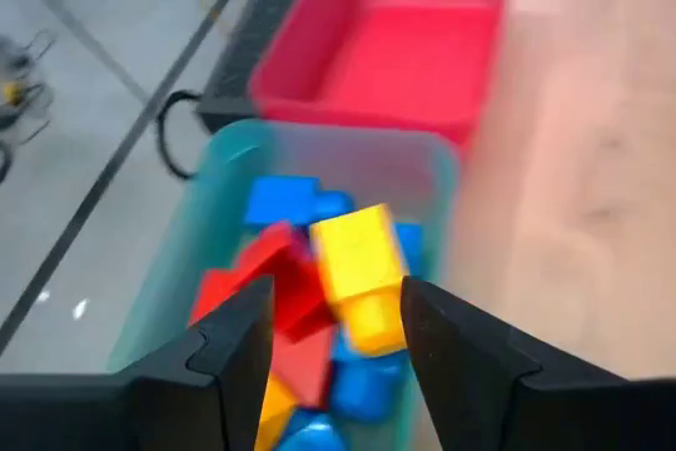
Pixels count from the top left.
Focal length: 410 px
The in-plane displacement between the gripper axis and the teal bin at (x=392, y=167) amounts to 36 mm to the right and 14 mm up.
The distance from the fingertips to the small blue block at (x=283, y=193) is 125 mm.
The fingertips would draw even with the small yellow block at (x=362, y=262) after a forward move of 53 mm.
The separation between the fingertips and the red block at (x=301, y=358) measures 84 mm.
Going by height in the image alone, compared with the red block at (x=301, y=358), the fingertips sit higher.
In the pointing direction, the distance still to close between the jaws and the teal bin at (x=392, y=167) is 111 mm.
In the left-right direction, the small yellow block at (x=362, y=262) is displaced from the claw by 14 mm to the right.
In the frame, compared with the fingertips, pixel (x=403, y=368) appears lower.
